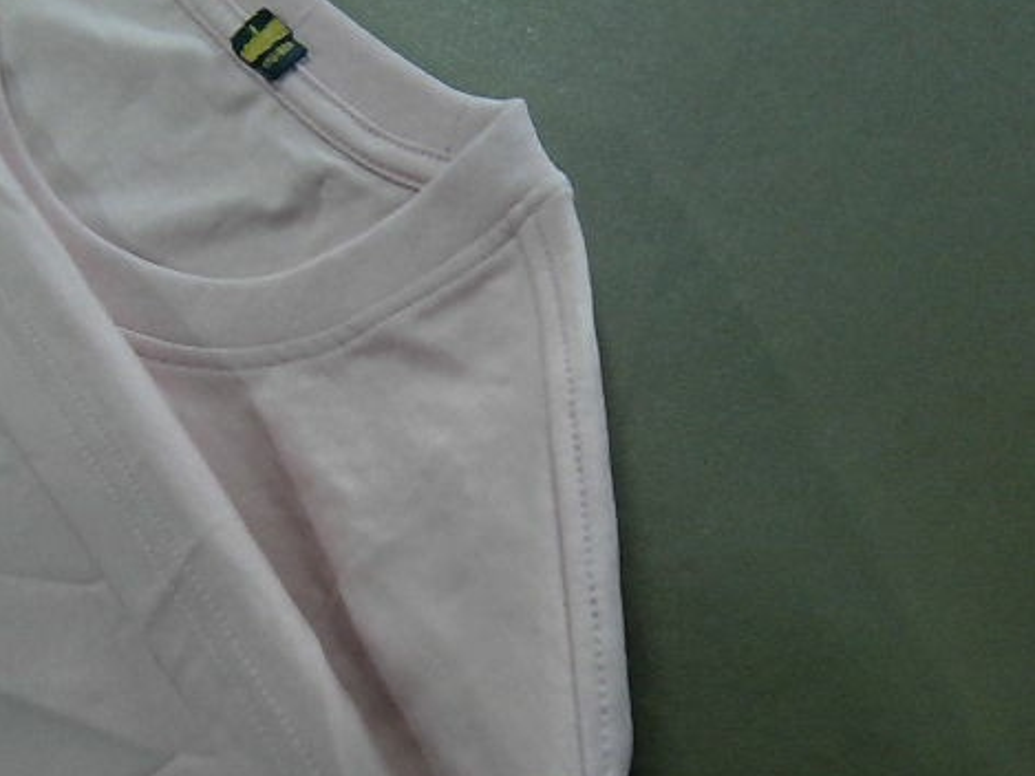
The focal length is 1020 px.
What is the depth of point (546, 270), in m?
0.213
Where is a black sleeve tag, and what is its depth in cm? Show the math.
Location: (263, 42)
Endpoints: (248, 65), (287, 26)
Size in the image = sqrt((287 - 248)^2 + (65 - 26)^2) = 55 px
Real size ≈ 1.3 cm
Distance = focal length * real size / size in the image = 1020 * 1.3 / 55 = 24.1 cm
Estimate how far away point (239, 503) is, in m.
0.222
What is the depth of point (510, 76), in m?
0.225
